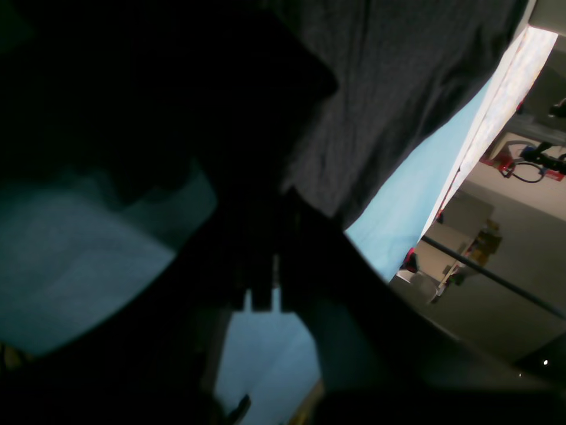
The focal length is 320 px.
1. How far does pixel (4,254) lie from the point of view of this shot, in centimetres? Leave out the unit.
10.0
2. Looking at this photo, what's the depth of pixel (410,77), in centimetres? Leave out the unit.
27.2
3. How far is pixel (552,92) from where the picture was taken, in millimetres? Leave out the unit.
1551
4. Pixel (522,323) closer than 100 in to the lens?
no
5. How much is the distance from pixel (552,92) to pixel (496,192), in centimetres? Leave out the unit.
245.7
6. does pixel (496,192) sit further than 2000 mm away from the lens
yes
